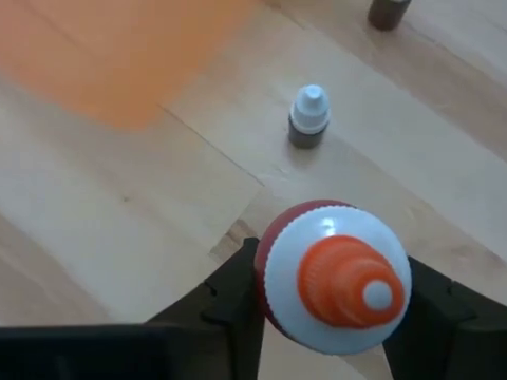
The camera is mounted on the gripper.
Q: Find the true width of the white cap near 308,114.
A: About 1.5 cm, judging by the image.
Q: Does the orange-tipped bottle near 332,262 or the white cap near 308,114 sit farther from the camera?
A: The more distant is the white cap.
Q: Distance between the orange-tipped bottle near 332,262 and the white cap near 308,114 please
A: It's about 9.0 cm.
